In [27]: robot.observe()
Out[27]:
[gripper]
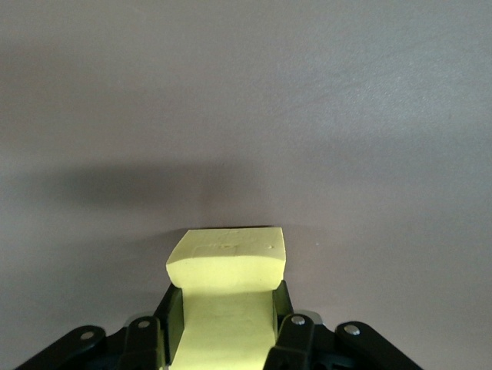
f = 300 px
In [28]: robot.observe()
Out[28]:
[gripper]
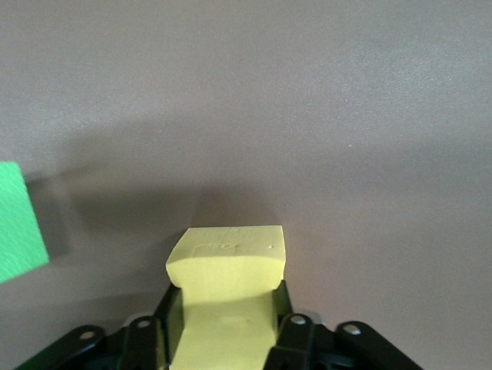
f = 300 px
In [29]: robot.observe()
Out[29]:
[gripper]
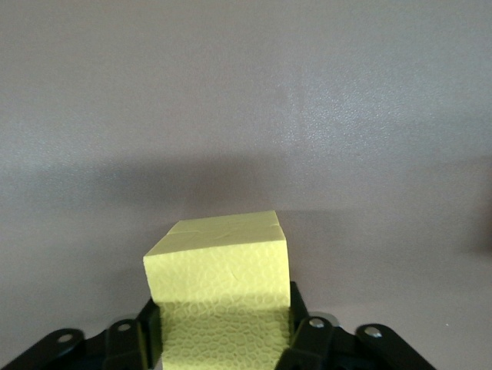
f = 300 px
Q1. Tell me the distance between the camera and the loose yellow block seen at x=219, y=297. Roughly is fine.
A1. 13 cm

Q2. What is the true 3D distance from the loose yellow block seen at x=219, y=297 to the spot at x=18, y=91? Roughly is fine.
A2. 17 cm

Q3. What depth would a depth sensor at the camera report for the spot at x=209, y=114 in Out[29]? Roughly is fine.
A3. 17 cm

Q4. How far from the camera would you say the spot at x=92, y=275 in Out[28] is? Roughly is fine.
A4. 21 cm

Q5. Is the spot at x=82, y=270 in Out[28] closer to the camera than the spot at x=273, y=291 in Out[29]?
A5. No

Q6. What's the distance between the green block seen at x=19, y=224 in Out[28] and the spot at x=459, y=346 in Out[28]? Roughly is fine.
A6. 29 cm

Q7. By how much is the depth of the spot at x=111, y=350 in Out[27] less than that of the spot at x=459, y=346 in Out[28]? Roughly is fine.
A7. 10 cm

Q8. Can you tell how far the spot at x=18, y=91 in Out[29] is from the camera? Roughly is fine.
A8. 17 cm

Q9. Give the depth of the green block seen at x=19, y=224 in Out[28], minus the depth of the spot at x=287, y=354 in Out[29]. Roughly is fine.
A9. 8 cm

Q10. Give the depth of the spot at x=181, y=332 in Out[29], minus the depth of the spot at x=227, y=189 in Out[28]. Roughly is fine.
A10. -6 cm

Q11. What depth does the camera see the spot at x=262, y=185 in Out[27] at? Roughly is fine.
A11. 20 cm

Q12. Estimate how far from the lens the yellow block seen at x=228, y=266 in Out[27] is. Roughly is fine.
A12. 14 cm

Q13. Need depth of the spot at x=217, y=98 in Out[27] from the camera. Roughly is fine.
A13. 20 cm

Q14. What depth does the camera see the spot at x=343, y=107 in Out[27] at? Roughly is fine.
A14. 20 cm

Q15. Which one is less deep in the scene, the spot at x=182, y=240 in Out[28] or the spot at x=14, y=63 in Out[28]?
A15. The spot at x=182, y=240 in Out[28]

